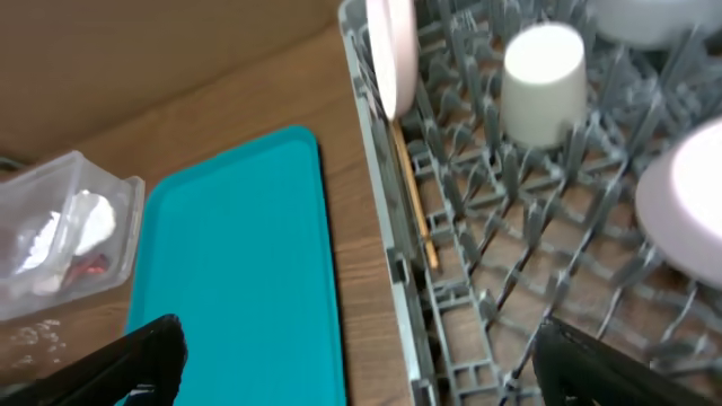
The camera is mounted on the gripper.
Prompt: how far ahead along the gripper direction is the thin wooden stick
[inches]
Response: 12 inches

Prompt: Is the thin wooden stick on the left or right of the gripper as seen in the photo?
Response: right

